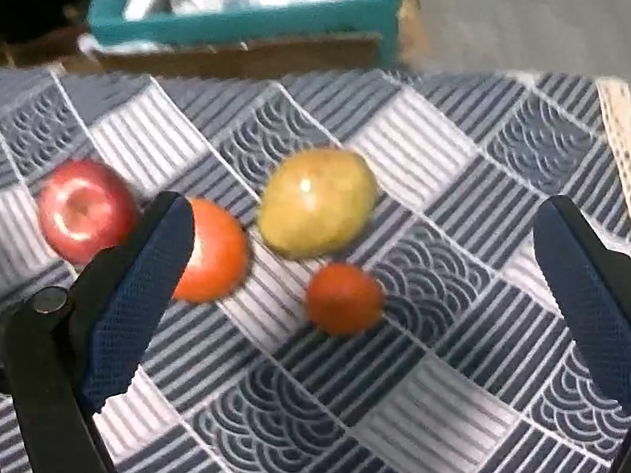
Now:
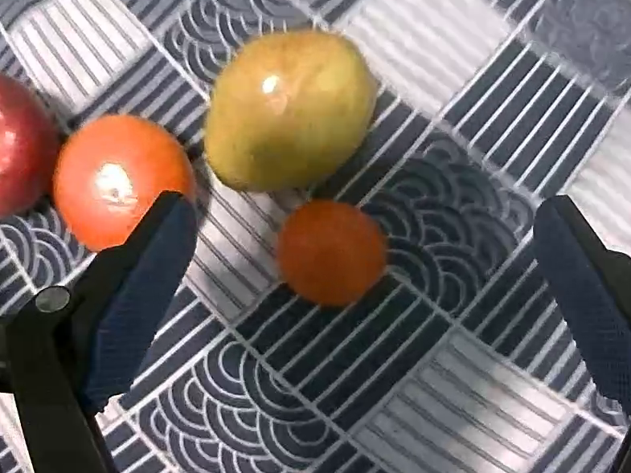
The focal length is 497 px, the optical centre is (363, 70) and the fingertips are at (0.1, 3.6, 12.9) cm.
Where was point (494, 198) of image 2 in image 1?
[460, 267]
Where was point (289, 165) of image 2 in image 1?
[317, 237]
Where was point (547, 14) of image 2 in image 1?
[502, 137]
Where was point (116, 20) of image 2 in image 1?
[181, 129]
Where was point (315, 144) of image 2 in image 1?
[334, 225]
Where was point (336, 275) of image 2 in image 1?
[347, 314]
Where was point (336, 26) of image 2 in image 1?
[348, 145]
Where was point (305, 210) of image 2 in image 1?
[325, 269]
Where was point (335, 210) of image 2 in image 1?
[347, 269]
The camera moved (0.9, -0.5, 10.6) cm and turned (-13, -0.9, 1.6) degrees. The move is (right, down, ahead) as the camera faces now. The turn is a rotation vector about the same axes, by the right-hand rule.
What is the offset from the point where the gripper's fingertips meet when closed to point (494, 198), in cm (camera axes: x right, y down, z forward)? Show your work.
In image 1: (460, 267)
Lens distortion: too large to triangulate
Estimated depth ≈ 23.2 cm
Right of the camera ≈ 6.4 cm
Down from the camera ≈ 6.3 cm
Offset = (right, down, depth) − fingertips = (6.4, 6.3, 23.2) − (0.1, 3.6, 12.9) = (6.3, 2.7, 10.3) cm
Between the fingers? no
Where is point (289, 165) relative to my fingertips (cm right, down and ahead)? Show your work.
In image 1: (317, 237)
Lens distortion: too large to triangulate
Estimated depth ≈ 19.8 cm
Right of the camera = (x − centre x) × depth ÷ focal length = (289 − 363) × 19.8 ÷ 497 = -2.9 cm
Down from the camera = (y − centre y) × depth ÷ focal length = (165 − 70) × 19.8 ÷ 497 = 3.8 cm
Offset = (right, down, depth) − fingertips = (-2.9, 3.8, 19.8) − (0.1, 3.6, 12.9) = (-3.0, 0.2, 6.9) cm
Between the fingers? no
